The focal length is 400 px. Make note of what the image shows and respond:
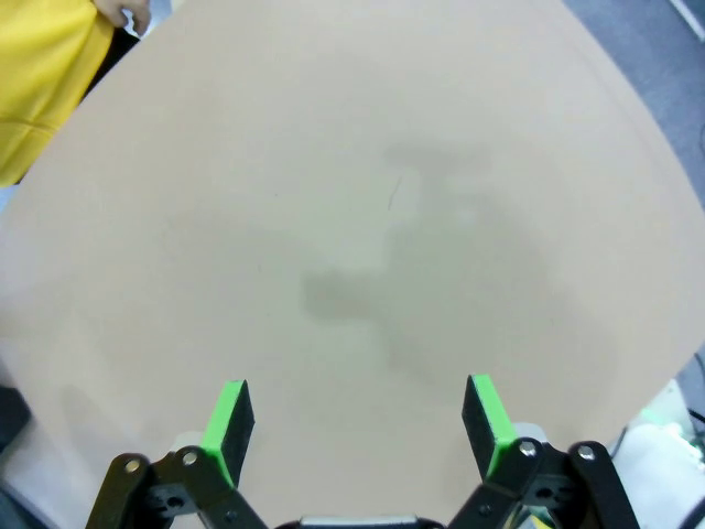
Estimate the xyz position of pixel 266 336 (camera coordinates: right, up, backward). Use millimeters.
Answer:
(-71, -53, -319)

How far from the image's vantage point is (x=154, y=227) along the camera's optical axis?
1.044 feet

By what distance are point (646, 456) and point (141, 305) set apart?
24.23 inches

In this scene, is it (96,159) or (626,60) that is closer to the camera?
(96,159)

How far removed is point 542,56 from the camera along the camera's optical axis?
0.946 ft

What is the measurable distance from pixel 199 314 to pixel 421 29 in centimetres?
30.7

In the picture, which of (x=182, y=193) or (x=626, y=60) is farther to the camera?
(x=626, y=60)

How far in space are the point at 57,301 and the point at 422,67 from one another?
41.0 cm

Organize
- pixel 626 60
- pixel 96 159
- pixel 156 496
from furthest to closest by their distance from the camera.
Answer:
pixel 626 60 > pixel 96 159 > pixel 156 496

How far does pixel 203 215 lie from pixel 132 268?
0.085m

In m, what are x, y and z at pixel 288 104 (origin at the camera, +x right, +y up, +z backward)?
(-0.053, 0.137, -0.305)

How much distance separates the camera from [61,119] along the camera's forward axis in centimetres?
44.3

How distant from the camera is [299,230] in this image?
0.312m

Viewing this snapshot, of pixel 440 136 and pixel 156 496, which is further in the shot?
pixel 440 136

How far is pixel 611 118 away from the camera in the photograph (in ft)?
0.947

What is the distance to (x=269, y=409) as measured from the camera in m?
0.324

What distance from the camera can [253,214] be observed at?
313mm

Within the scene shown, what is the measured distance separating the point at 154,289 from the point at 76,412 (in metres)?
0.184

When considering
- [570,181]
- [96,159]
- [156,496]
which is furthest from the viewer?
[96,159]

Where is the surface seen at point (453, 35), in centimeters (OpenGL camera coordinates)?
(8.5, 20.1, -29.2)

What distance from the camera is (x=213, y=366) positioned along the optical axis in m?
0.324

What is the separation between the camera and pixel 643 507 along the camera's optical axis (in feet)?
1.087

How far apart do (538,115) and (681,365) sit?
28.9 centimetres
